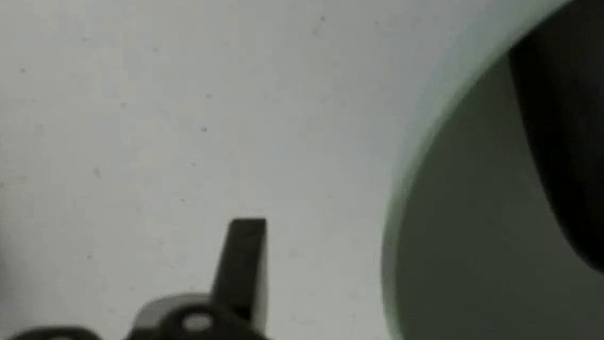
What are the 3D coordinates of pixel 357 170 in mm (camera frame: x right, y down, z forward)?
(17, 0, 238)

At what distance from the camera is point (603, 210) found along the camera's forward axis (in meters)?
0.186

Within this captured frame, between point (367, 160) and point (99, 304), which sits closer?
point (367, 160)

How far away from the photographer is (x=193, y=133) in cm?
23.4

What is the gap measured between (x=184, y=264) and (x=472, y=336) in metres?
0.096

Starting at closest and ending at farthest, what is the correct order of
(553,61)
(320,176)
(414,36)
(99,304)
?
1. (553,61)
2. (414,36)
3. (320,176)
4. (99,304)

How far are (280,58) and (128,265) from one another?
88mm

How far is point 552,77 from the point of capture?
0.616 feet

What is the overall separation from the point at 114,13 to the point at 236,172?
0.059 meters

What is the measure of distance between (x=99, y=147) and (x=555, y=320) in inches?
5.80

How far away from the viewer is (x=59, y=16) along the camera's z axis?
217mm

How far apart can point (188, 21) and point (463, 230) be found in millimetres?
98

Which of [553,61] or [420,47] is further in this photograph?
[420,47]

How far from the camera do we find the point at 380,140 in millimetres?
233

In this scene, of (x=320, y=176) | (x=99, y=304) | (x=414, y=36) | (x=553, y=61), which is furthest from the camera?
(x=99, y=304)

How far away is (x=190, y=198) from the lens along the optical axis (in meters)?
0.245

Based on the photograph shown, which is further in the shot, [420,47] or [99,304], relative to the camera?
[99,304]

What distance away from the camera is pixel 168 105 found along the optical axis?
0.230m

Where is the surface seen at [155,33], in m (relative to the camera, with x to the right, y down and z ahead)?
(-0.040, -0.038, 0.219)

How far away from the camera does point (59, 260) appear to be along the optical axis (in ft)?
0.844

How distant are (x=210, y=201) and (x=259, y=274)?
0.114 metres

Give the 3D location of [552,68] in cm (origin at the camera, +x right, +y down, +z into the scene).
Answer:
(6.1, -2.5, 18.7)

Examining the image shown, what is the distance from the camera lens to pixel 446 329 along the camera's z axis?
215mm
